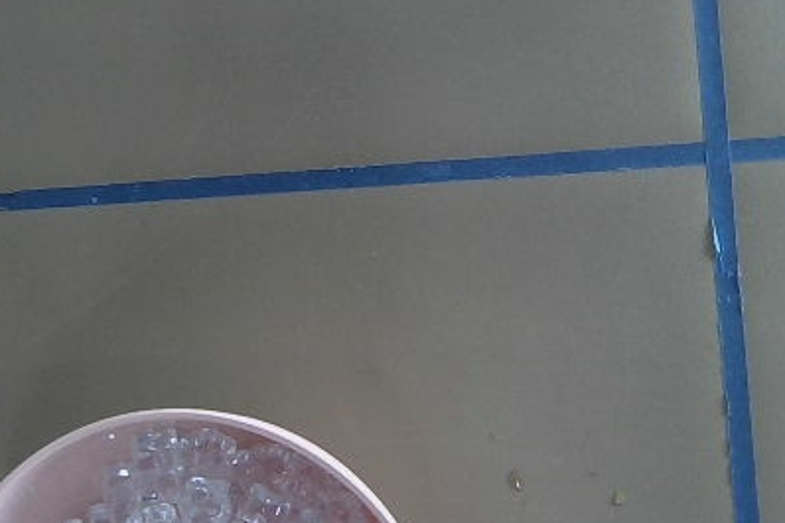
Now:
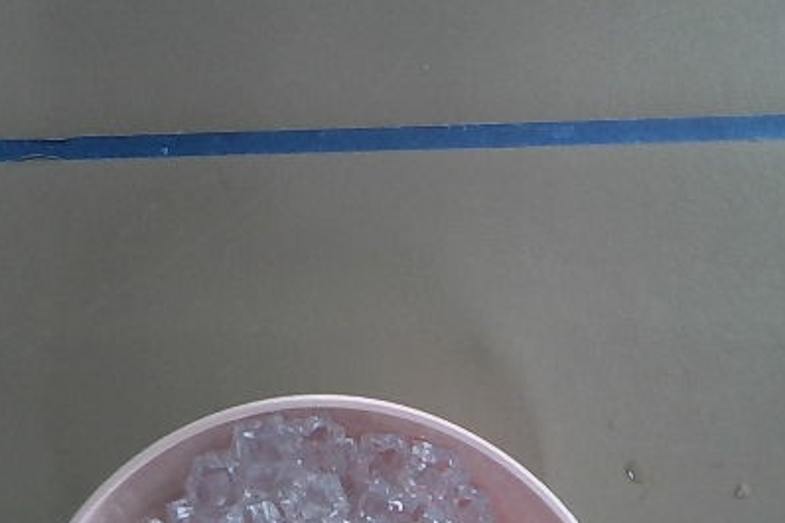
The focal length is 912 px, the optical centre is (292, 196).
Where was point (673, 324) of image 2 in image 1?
[547, 343]
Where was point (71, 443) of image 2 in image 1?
[22, 455]
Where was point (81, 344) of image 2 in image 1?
[28, 369]
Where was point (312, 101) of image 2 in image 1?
[218, 151]
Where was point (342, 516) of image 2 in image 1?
[226, 517]
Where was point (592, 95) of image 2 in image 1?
[465, 136]
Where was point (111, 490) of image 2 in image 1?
[6, 490]
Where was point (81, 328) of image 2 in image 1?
[28, 355]
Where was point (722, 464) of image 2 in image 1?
[598, 474]
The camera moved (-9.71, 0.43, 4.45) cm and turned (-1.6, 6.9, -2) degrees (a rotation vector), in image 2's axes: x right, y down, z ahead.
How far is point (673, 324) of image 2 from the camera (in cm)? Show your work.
Match in image 1: (547, 343)
Lens distortion: small
Without the rotation = (547, 343) rotated by (1.6, -6.9, 2) degrees = (426, 320)
Shift in x = 426 − 673 = -247 px
Pixels from centre = 426 − 292 = 134 px
Depth = (focal length × move right − pixels from centre × move ahead) / shift = (912 × (-9.71) − 134 × 4.45) / (-247) = (-8855.52 − 596.3) / (-247) = -9451.82 / (-247) = 38.3 cm
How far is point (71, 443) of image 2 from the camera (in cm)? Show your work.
Match in image 1: (22, 455)
Lens distortion: small
Without the rotation = (22, 455) rotated by (1.6, -6.9, 2) degrees = (-109, 427)
Shift in x = -109 − 71 = -180 px
Pixels from centre = -109 − 292 = -401 px
Depth = (focal length × move right − pixels from centre × move ahead) / shift = (912 × (-9.71) − (-401) × 4.45) / (-180) = (-8855.52 − (-1784.45)) / (-180) = -7071.07 / (-180) = 39.3 cm
